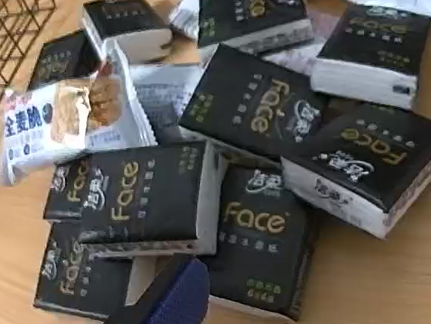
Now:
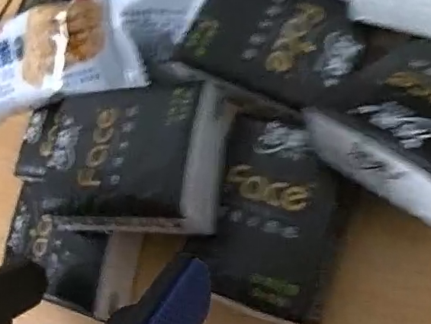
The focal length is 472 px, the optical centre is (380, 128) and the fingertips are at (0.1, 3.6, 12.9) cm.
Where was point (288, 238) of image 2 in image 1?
[272, 253]
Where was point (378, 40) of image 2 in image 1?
[333, 105]
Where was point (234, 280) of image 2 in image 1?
[233, 287]
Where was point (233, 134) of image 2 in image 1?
[226, 180]
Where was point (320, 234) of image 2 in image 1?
[296, 250]
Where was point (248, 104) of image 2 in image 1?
[237, 157]
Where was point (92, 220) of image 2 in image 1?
[122, 247]
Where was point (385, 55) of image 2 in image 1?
[339, 116]
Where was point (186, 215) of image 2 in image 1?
[198, 238]
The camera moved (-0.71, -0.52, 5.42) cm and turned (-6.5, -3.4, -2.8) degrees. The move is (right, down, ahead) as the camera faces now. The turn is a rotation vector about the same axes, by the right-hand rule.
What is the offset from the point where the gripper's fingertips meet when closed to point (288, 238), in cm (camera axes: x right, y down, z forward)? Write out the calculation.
Same point in image 1: (272, 253)
Lens distortion: small
Without the rotation = (272, 253) rotated by (6.5, 3.4, 2.8) degrees = (299, 192)
Shift in y = 192 - 238 = -46 px
Pixels from centre = 192 - 128 = 64 px
Depth = (focal length * move down - pixels from centre * move ahead) / shift = (472 * (-0.52) - 64 * 5.42) / (-46) = (-245.44 - 346.88) / (-46) = -592.32 / (-46) = 12.9 cm
Right of the camera = (x - centre x) * depth / focal length = (288 - 380) * 12.9 / 472 = -2.5 cm
Down from the camera = (y - centre y) * depth / focal length = (238 - 128) * 12.9 / 472 = 3.0 cm
Offset = (right, down, depth) - fingertips = (-2.5, 3.0, 12.9) - (0.1, 3.6, 12.9) = (-2.6, -0.6, 0.0) cm
If I closed now, would that point be between the fingertips? maybe
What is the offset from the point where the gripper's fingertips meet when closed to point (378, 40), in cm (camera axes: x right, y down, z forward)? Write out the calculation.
Same point in image 1: (333, 105)
Lens distortion: small
Without the rotation = (333, 105) rotated by (6.5, 3.4, 2.8) degrees = (363, 49)
Shift in x = 363 - 378 = -15 px
Pixels from centre = 363 - 380 = -17 px
Depth = (focal length * move right - pixels from centre * move ahead) / shift = (472 * (-0.71) - (-17) * 5.42) / (-15) = (-335.12 - (-92.14)) / (-15) = -242.98 / (-15) = 16.2 cm
Right of the camera = (x - centre x) * depth / focal length = (378 - 380) * 16.2 / 472 = -0.1 cm
Down from the camera = (y - centre y) * depth / focal length = (40 - 128) * 16.2 / 472 = -3.0 cm
Offset = (right, down, depth) - fingertips = (-0.1, -3.0, 16.2) - (0.1, 3.6, 12.9) = (-0.2, -6.6, 3.3) cm
If I closed now, would that point be between the fingertips? no
